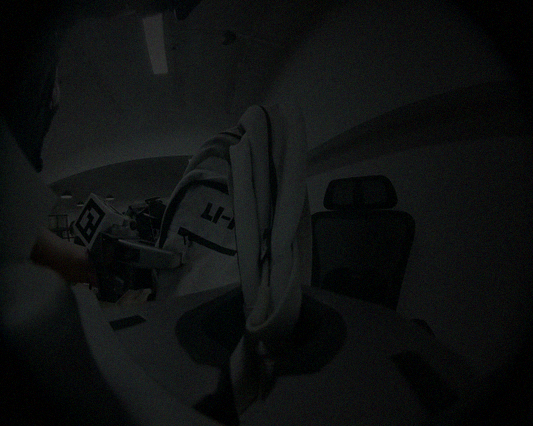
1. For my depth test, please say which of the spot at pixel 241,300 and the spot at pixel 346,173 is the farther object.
the spot at pixel 346,173
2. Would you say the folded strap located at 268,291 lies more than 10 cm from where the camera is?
nope
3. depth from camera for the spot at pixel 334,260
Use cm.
56.2 cm
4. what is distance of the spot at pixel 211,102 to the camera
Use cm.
185.3 cm
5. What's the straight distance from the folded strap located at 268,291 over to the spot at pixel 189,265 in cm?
15.9 cm
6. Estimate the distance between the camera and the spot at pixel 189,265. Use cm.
16.9 cm
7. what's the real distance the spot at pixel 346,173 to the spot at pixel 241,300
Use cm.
96.0 cm
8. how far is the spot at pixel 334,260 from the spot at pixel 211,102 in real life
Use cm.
307.4 cm
